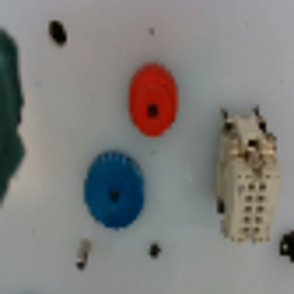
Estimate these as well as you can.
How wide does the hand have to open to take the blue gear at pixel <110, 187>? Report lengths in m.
0.057 metres
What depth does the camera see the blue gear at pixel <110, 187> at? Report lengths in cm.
25.9 centimetres
